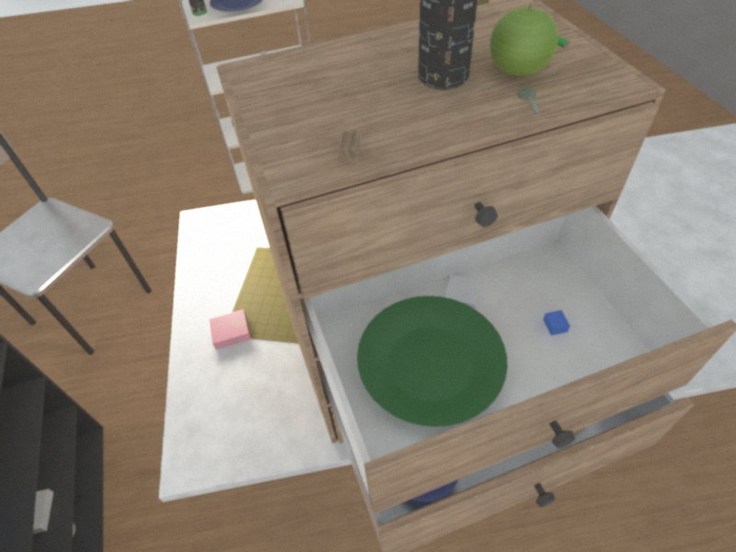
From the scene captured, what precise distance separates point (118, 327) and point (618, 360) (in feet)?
7.362

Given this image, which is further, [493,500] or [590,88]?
[493,500]

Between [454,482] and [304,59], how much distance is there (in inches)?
25.87

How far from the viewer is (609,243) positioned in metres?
0.774

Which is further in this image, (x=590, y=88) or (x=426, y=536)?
(x=426, y=536)

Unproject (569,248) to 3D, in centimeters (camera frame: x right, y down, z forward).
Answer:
(34.4, -4.6, 88.0)

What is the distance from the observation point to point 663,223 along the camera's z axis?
1.379 m

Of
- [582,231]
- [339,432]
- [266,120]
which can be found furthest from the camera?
[339,432]

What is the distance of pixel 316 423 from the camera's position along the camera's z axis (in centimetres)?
107.2

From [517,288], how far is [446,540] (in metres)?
1.266

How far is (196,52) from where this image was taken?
7.485ft

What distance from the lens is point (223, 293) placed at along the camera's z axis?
1.303 meters

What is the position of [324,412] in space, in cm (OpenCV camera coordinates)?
(-7.9, 24.6, 92.8)

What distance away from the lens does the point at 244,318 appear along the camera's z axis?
121.6cm

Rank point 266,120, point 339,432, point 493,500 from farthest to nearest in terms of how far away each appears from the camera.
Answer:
point 339,432 > point 493,500 > point 266,120

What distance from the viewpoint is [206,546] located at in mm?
1782

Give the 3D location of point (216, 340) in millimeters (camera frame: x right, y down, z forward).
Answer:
(-347, 149, 1180)

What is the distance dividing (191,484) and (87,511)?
1176mm

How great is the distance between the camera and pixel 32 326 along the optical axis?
2.421 metres

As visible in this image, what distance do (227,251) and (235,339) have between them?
1.001ft

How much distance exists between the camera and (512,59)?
62.2cm

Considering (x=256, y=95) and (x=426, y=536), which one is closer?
(x=256, y=95)

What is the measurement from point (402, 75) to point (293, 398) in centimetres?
71.4
